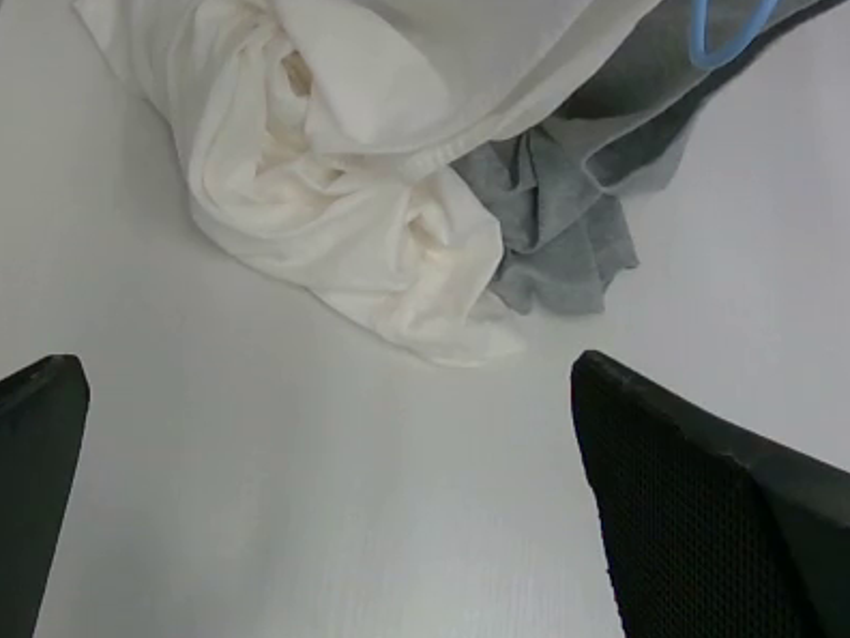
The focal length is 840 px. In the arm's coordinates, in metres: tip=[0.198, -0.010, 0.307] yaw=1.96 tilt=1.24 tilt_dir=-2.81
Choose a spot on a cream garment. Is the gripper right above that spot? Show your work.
Cream garment: at (417, 18)
Where the gripper would land: (221, 512)
Error right in the image ≈ 0.072 m
Error up in the image ≈ 0.206 m
Image right, in the arm's axes = (cos(yaw), sin(yaw)) = (cos(1.96), sin(1.96)) = (-0.379, 0.925)
Image up, in the arm's axes = (-sin(yaw), cos(yaw)) = (-0.925, -0.379)
Move = error right * image right + error up * image up = 0.072 * (-0.379, 0.925) + 0.206 * (-0.925, -0.379) = (-0.218, -0.011) m
Goal = tip + move = (0.198, -0.010) + (-0.218, -0.011) = (-0.020, -0.021) m
Length of the move = sqrt((-0.218)^2 + (-0.011)^2) = 0.218 m
Lined up (within 0.02 m)? 0.218 >= 0.02, so no
